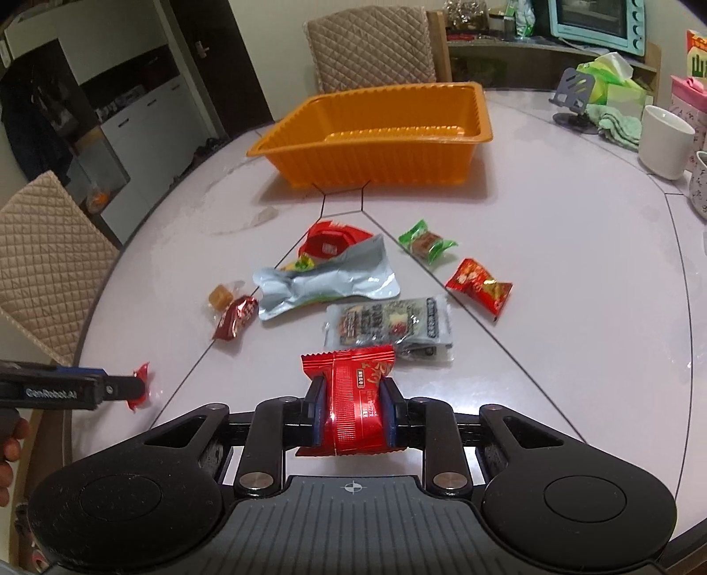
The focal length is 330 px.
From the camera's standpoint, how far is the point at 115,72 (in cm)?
152.6

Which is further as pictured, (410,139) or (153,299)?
(153,299)

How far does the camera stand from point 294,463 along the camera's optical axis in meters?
0.194

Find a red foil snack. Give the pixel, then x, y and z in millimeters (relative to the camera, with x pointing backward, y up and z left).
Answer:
[351,405], at (-123, -38, 1)

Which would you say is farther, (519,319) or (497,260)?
(497,260)

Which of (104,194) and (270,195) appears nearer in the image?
(270,195)

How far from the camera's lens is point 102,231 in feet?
5.565

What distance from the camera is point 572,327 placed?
8.05 inches

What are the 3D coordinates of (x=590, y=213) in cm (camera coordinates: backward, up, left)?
(-26.7, 9.5, -24.4)

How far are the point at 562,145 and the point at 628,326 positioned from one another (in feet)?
0.989

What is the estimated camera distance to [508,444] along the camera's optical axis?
0.066 metres

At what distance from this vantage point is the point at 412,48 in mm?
882

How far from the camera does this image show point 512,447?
6.5 cm

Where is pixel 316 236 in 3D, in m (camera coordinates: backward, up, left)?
(-0.283, 0.060, 0.032)

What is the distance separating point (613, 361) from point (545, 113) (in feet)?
1.541

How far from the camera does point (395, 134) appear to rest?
44.2 cm

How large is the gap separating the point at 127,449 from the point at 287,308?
20.7 centimetres

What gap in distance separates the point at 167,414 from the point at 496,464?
262mm

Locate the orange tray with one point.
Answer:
(380,142)
